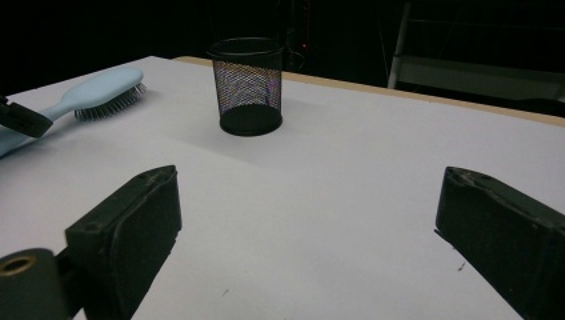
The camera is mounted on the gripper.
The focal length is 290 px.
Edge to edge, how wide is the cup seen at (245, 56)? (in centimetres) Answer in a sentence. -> The cup seen at (245, 56) is roughly 7.4 centimetres across.
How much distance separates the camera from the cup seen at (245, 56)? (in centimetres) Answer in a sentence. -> In camera coordinates, the cup seen at (245, 56) has a depth of 29.8 centimetres.
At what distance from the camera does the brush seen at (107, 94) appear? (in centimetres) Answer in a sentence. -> The range from the camera to the brush seen at (107, 94) is 39.2 centimetres.
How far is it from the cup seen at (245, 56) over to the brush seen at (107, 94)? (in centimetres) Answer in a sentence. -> In the real scene, the cup seen at (245, 56) and the brush seen at (107, 94) are separated by 22.2 centimetres, point to point.
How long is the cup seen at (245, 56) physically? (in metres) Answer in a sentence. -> At its longest, the cup seen at (245, 56) measures roughly 0.120 metres.
